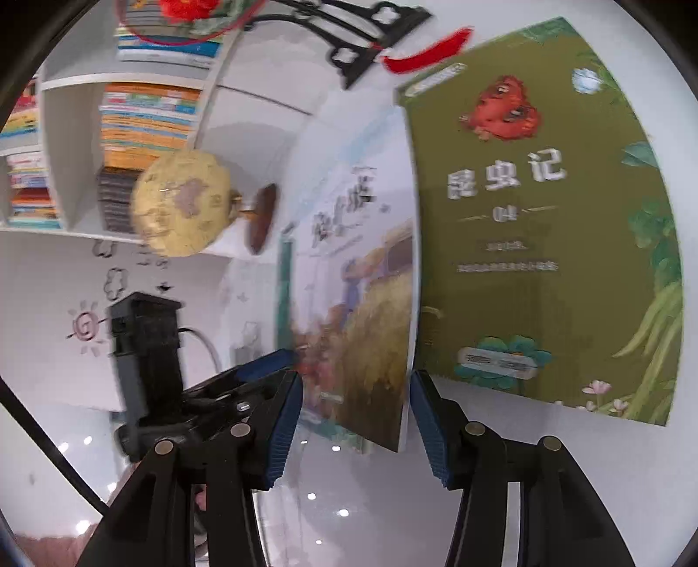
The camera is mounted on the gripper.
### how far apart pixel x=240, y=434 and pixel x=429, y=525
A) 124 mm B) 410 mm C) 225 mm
A) 124 mm

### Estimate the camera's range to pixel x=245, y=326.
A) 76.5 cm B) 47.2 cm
B) 47.2 cm

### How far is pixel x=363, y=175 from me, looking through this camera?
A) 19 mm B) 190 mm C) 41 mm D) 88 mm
B) 190 mm

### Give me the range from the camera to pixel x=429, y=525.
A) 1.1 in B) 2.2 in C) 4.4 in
C) 4.4 in

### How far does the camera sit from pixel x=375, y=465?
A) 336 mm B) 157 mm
B) 157 mm

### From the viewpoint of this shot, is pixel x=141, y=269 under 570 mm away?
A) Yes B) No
B) No

